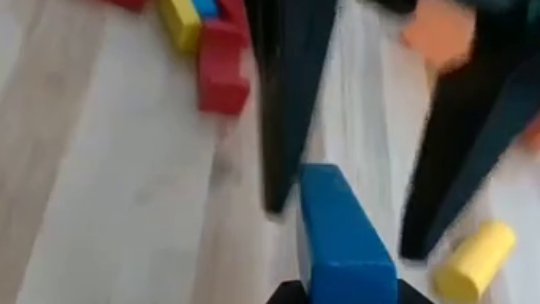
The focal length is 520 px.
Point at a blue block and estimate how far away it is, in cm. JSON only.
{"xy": [347, 268], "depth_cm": 8.5}
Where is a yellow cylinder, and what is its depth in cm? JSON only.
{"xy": [463, 276], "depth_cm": 32.3}
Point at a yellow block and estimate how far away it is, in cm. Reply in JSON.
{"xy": [178, 11], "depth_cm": 35.8}
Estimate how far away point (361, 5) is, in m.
0.474
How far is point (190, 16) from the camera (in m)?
0.360
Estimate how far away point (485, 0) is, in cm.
14.5
